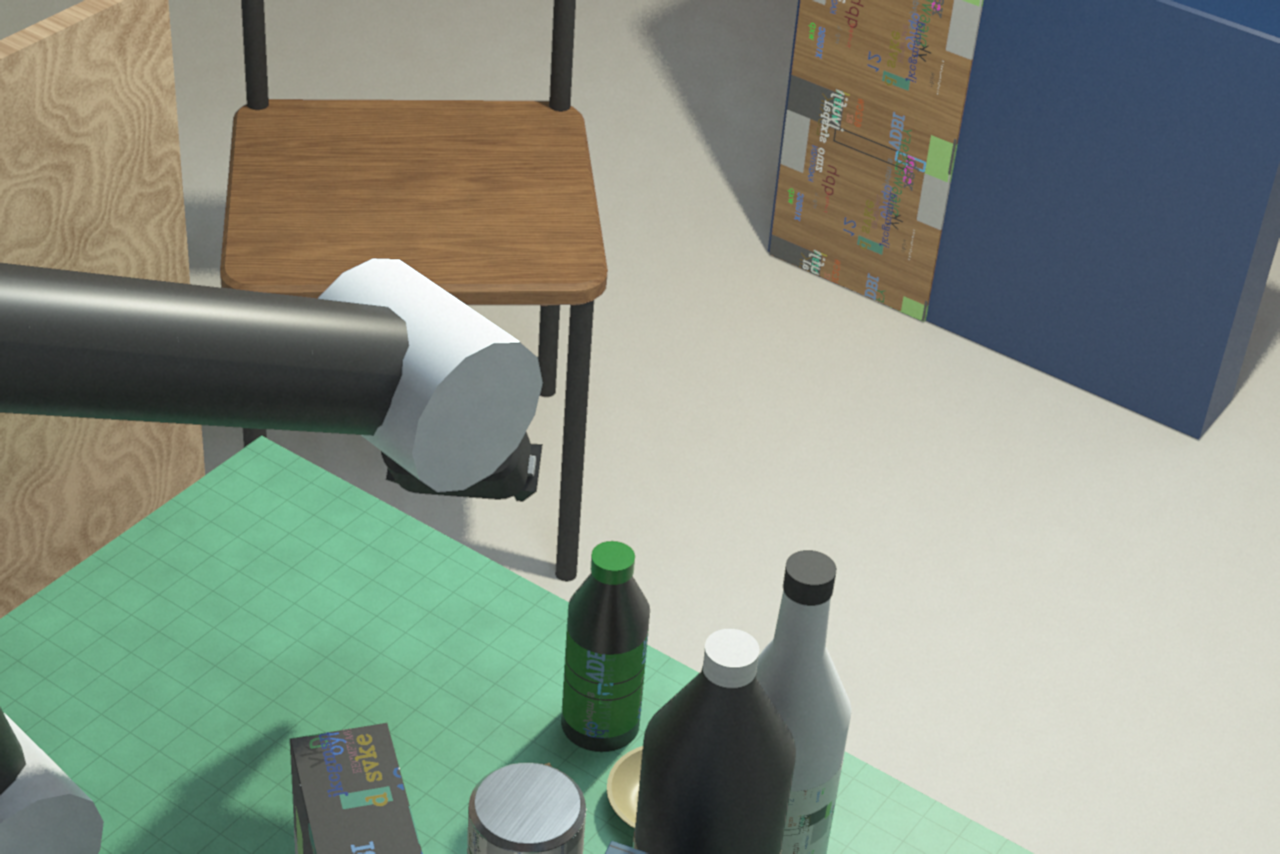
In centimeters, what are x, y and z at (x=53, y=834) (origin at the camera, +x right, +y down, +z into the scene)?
(-35.0, 24.3, 129.9)

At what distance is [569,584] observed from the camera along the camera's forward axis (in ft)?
9.036

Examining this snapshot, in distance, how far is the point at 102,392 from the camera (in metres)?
1.131

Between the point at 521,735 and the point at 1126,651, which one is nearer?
the point at 521,735

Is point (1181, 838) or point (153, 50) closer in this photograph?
point (153, 50)

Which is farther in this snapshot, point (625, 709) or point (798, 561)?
point (625, 709)

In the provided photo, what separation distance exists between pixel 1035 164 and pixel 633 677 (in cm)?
167.3

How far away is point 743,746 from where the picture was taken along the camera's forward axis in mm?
1208

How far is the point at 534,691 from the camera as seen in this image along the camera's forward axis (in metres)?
1.594

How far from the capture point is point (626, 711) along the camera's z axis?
5.028 feet

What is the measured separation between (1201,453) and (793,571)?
1.916m

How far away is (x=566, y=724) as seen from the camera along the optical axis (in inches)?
61.17

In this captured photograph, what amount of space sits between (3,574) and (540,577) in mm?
1101

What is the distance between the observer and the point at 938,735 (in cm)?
259.0

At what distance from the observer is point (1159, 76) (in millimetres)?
2823

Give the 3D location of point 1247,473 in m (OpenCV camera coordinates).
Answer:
(0.843, 0.065, 3.020)

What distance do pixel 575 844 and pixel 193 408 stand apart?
384 millimetres
